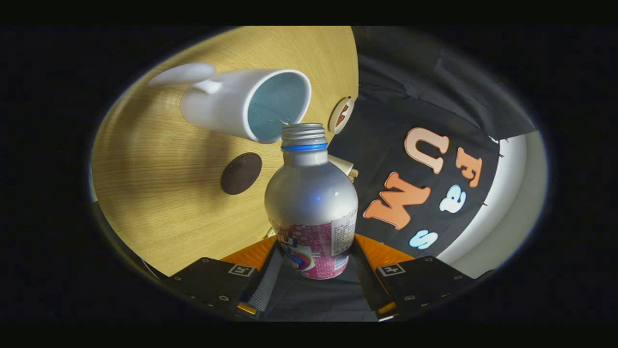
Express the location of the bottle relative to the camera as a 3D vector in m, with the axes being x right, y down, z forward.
-0.002, 0.014, 0.089
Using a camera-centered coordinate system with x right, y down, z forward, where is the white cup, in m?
-0.049, -0.056, 0.083
